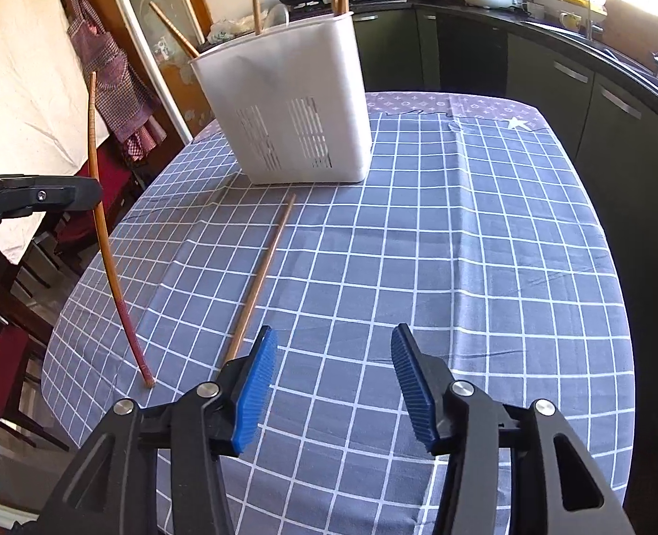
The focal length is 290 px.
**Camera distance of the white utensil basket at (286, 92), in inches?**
Close to 8.1 in.

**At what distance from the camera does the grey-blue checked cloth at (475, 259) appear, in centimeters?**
I'd estimate 19.7 cm.

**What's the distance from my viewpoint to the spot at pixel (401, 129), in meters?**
Maybe 0.321 m.

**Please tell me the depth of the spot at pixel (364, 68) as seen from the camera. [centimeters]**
Depth: 145.8 cm.

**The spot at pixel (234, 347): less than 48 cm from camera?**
Yes.

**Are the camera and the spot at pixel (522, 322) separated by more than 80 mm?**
Yes.

